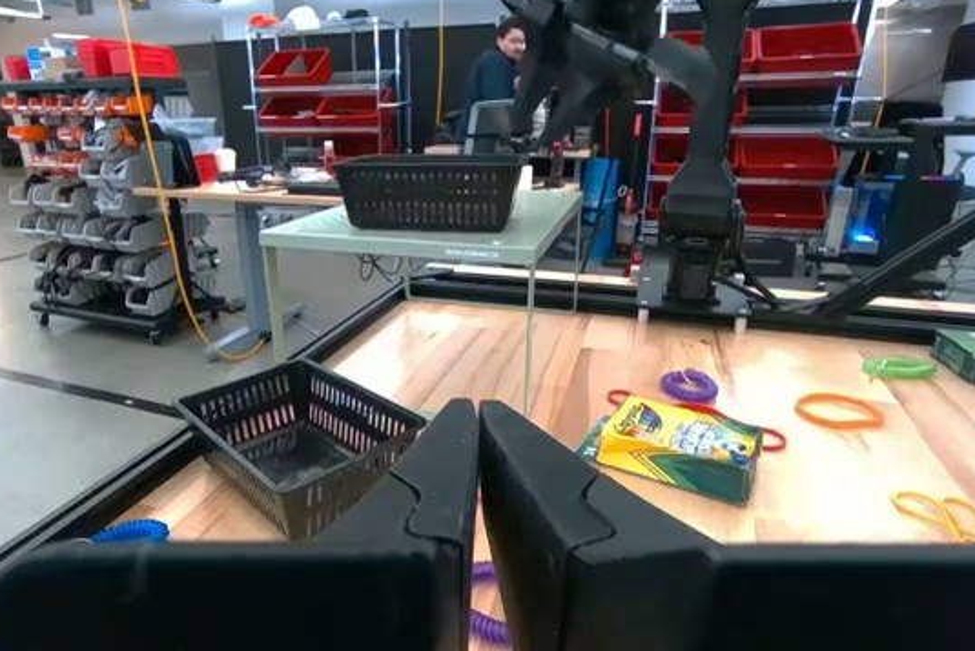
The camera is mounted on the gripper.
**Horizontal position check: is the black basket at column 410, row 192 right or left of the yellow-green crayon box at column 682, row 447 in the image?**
left

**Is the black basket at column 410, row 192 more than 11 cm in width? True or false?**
false

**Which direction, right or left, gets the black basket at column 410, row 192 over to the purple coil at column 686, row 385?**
right

